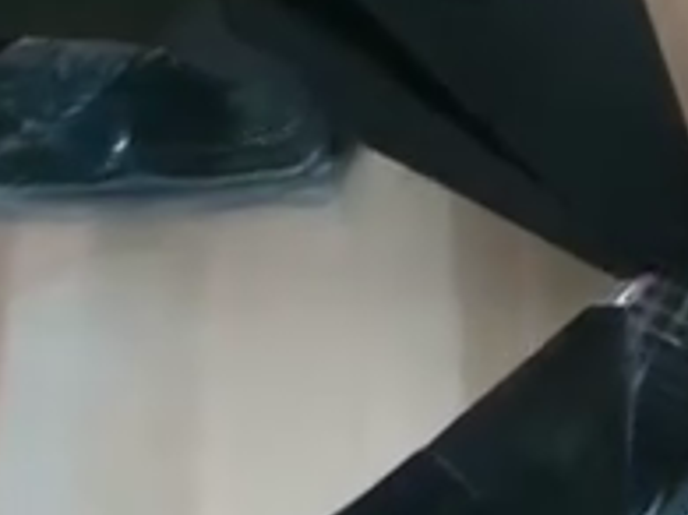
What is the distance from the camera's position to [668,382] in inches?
4.33

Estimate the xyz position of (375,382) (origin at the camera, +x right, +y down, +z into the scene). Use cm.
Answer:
(0.4, 1.5, 14.3)

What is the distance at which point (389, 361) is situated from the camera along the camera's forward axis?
0.142 m

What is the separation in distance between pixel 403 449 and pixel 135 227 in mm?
65

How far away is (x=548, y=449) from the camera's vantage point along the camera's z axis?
7.4 cm

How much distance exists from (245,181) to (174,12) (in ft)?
0.149

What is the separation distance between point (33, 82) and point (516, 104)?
3.87 inches

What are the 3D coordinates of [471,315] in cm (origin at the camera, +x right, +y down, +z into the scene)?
(1.5, 0.7, 13.5)

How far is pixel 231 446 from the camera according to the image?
157mm

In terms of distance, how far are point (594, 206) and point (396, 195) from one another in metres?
0.042

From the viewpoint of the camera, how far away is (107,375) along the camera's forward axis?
17.9cm

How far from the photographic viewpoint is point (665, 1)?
12.8 centimetres

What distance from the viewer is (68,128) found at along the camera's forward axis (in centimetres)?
18.2

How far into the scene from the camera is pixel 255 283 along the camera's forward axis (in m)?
0.162

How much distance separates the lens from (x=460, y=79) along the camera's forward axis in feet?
0.355

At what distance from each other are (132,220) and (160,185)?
0.045ft

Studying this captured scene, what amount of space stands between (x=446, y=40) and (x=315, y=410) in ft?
0.189

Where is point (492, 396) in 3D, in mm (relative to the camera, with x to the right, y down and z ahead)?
(11, 10, 85)
